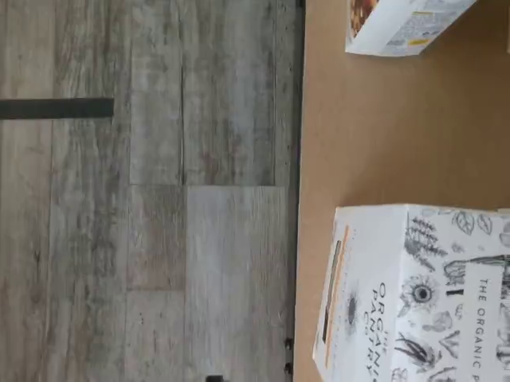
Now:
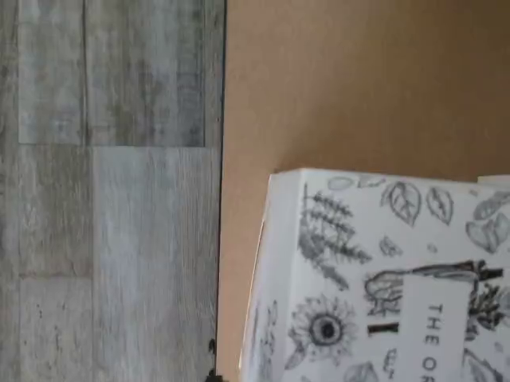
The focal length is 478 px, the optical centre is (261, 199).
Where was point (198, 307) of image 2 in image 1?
[268, 316]
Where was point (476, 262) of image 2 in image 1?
[505, 255]
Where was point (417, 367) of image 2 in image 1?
[474, 313]
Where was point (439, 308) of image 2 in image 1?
[486, 281]
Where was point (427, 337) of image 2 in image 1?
[479, 296]
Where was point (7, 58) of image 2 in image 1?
[122, 118]
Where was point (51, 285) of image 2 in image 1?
[152, 297]
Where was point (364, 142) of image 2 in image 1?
[408, 183]
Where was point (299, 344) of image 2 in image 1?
[406, 303]
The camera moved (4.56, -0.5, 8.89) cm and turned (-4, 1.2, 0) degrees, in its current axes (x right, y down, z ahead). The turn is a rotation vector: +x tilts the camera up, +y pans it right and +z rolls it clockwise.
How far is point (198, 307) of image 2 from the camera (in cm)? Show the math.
In image 1: (268, 316)
Lens distortion: small
Corrected for the turn = (268, 316) rotated by (4, -1.2, 0) degrees = (258, 281)
Parallax in x = 258 - 198 = 60 px
Pixels from centre = 258 - 261 = -3 px
Depth = (focal length * move right - pixels from centre * move ahead) / parallax = (478 * 4.56 - (-3) * 8.89) / 60 = (2179.68 - (-26.67)) / 60 = 2206.35 / 60 = 36.8 cm
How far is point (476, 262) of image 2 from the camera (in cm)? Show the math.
In image 1: (505, 255)
Lens distortion: small
Corrected for the turn = (505, 255) rotated by (4, -1.2, 0) degrees = (491, 221)
Parallax in y = 221 - 262 = -41 px
Pixels from centre = 221 - 199 = 22 px
Depth = (focal length * move down - pixels from centre * move ahead) / parallax = (478 * (-0.5) - 22 * 8.89) / (-41) = (-239 - 195.58) / (-41) = -434.58 / (-41) = 10.6 cm
